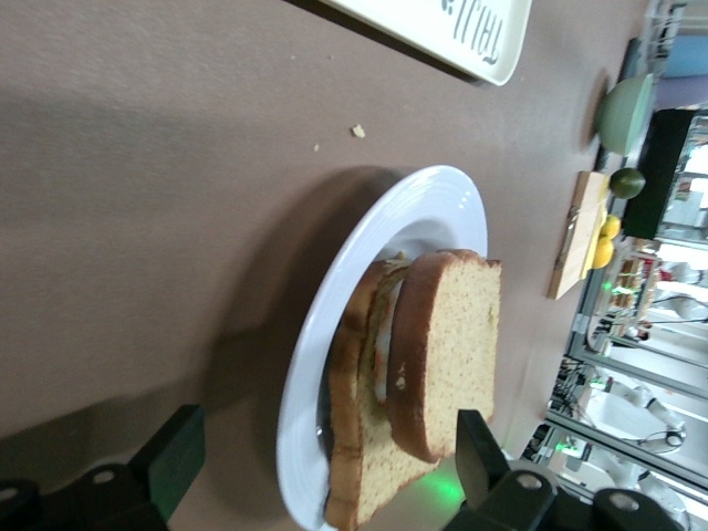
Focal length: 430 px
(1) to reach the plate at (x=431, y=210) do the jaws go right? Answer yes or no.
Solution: Yes.
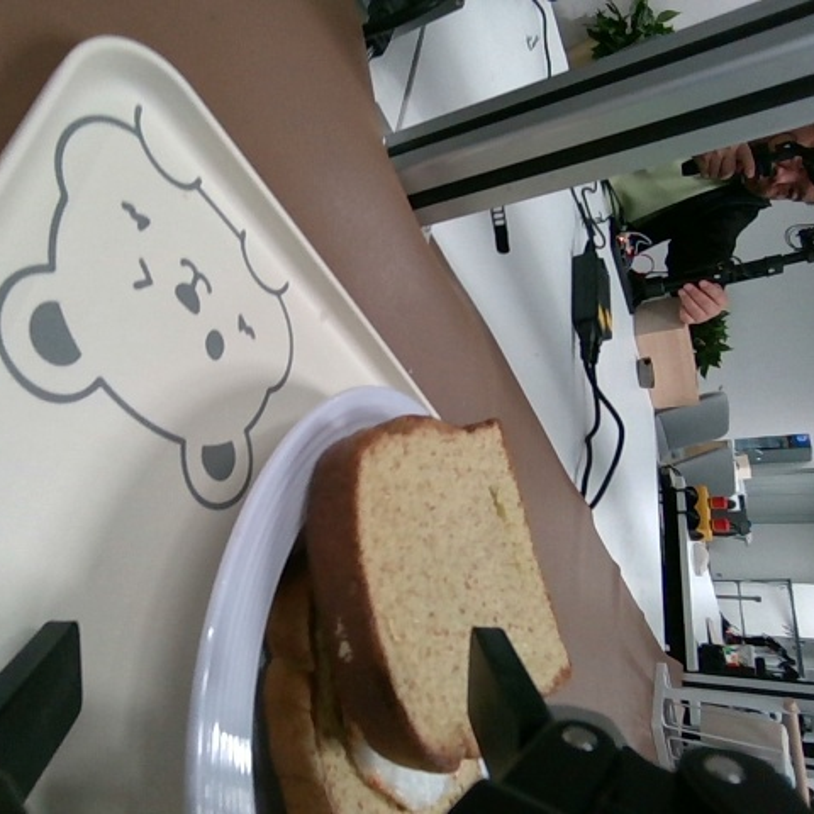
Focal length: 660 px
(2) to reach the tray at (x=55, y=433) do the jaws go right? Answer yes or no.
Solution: No.
